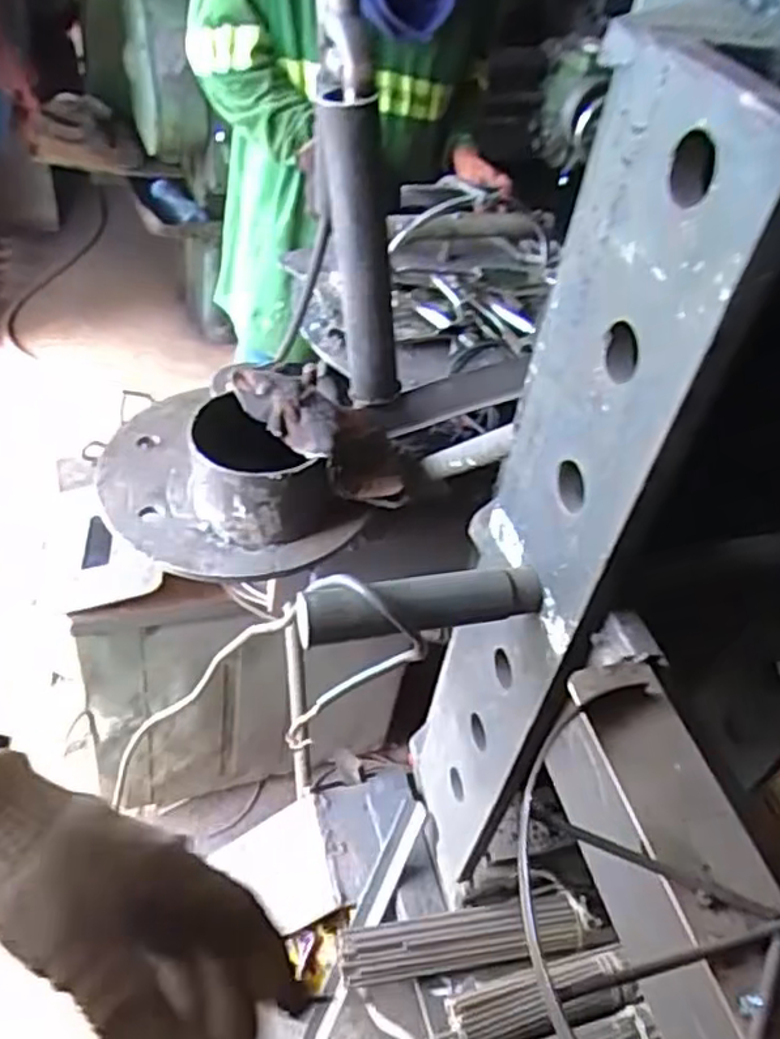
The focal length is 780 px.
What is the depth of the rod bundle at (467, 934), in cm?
81.7
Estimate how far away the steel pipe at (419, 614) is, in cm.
50.0
